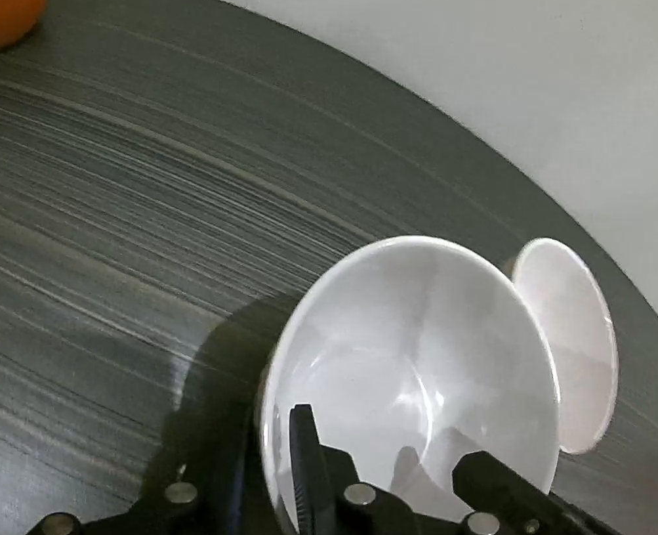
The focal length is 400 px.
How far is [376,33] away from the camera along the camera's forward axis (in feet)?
0.759

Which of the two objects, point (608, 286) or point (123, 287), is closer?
point (123, 287)

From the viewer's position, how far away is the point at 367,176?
213 mm

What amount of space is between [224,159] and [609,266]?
0.347 meters

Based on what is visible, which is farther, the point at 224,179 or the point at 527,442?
the point at 224,179

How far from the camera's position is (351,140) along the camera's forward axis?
0.219m

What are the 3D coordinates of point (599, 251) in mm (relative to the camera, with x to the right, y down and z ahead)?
(253, -21, 316)

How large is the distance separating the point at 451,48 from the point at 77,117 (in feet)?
0.719

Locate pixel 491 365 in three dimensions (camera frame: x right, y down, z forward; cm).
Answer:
(6.5, 3.7, 14.8)

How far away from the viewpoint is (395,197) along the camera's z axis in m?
0.216

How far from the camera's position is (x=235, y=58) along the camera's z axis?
209 millimetres

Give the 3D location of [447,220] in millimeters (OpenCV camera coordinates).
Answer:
(69, -28, 229)

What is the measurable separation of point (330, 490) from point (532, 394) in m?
0.100

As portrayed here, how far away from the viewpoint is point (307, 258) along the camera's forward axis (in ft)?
0.590

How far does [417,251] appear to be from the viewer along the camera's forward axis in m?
0.130

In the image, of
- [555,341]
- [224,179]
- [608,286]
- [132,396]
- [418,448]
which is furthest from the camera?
[608,286]

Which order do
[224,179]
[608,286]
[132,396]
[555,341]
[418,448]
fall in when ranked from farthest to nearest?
[608,286], [555,341], [224,179], [418,448], [132,396]

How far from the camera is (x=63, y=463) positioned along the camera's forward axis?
4.30 inches

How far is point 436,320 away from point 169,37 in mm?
208

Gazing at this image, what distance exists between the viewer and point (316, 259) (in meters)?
0.182

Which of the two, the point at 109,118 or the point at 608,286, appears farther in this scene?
the point at 608,286

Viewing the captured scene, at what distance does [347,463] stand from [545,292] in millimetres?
193
